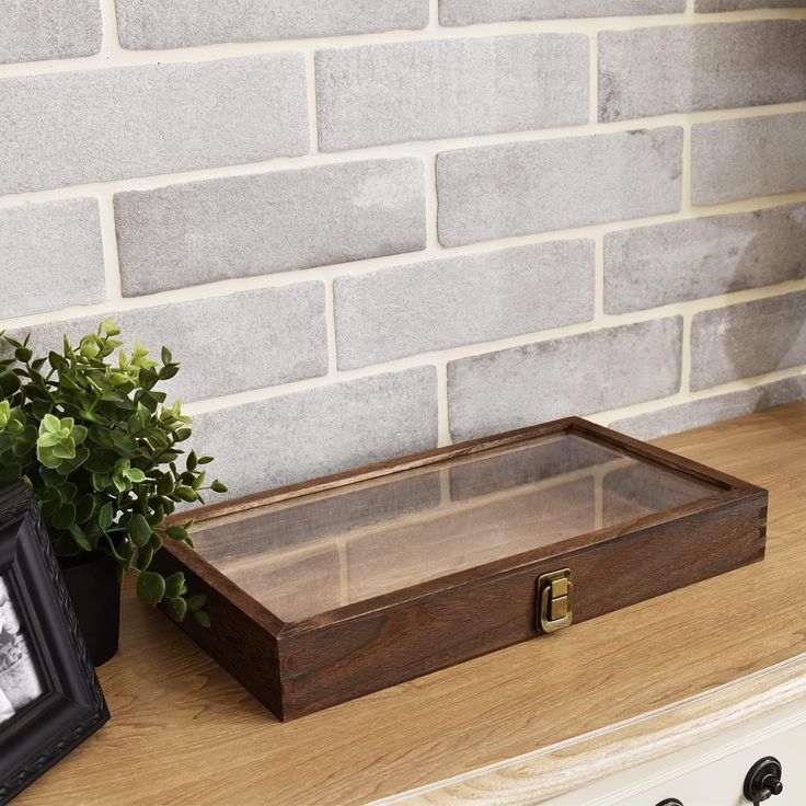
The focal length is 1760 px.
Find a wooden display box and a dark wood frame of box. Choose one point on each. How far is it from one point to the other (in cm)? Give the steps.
Wooden display box: pixel (453, 557), depth: about 115.2 cm
Dark wood frame of box: pixel (470, 593), depth: about 109.5 cm
Difference across the image: about 1.9 cm
Depth difference = 115.2 - 109.5 = 5.7 cm
Distance = sqrt(difference across the image^2 + depth difference^2) = sqrt(1.9^2 + 5.7^2) = 6.0 cm
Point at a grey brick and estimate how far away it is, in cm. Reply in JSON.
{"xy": [222, 337], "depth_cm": 126.7}
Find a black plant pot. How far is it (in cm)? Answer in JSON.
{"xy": [94, 601], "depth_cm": 109.6}
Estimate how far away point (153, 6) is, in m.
1.185
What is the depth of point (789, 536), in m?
1.265
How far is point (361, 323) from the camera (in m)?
1.325
